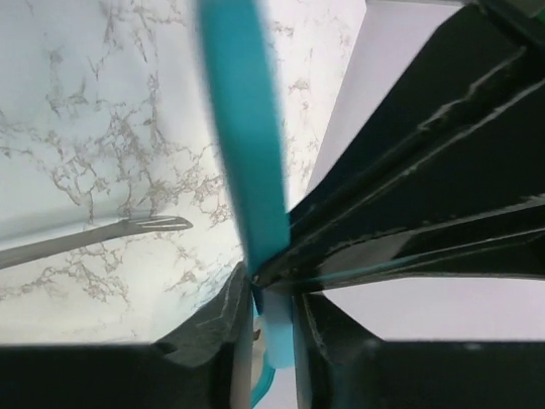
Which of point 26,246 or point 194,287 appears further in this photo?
point 194,287

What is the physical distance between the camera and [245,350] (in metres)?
0.088

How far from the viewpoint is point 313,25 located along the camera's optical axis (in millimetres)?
545

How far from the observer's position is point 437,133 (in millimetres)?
86

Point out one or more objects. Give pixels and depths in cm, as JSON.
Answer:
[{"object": "lid", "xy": [244, 129], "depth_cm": 8.1}, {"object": "tweezers", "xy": [68, 241], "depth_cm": 28.4}]

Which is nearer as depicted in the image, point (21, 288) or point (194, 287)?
point (21, 288)

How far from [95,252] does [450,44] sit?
11.56 inches

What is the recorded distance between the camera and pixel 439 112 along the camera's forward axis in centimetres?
8.5

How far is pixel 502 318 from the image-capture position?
566 millimetres

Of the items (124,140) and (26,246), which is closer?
(26,246)

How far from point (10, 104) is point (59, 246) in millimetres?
101

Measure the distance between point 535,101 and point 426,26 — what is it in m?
0.719

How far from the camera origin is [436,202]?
0.262 feet

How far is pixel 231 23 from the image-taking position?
75mm

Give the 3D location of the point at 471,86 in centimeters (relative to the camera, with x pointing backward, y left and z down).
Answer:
(-8.2, -4.2, -2.5)

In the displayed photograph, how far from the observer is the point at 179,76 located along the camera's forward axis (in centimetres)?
34.1

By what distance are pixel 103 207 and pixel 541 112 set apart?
29.5cm

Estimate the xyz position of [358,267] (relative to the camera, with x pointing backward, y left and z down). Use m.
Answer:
(-0.102, -0.023, 0.016)
